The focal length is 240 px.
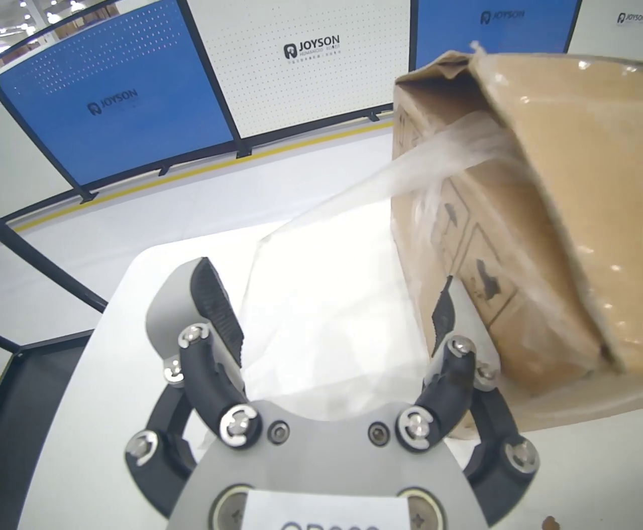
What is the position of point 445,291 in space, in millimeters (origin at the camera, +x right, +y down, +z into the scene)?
(56, 12, 112)

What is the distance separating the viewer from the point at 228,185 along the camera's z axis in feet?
5.636

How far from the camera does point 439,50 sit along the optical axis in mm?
1724

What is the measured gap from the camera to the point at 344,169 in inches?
62.93

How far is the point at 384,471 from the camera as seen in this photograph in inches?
2.08

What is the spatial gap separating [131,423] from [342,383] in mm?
204

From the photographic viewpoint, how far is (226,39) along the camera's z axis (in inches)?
58.30

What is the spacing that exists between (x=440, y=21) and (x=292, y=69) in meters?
1.123

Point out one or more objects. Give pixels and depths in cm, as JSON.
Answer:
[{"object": "white table", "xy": [121, 342], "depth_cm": 27.1}]

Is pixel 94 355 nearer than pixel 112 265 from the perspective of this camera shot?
Yes

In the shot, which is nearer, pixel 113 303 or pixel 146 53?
pixel 113 303

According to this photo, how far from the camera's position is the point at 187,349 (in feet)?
0.254

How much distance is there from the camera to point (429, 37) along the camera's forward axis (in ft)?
5.427

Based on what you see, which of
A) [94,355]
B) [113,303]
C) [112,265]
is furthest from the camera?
[112,265]

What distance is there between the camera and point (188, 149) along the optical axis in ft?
6.310

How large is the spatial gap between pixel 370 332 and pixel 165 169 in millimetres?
2467

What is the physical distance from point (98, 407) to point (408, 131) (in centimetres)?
38.1

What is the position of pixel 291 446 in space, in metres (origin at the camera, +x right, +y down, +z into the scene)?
(-0.008, 0.044, 0.056)
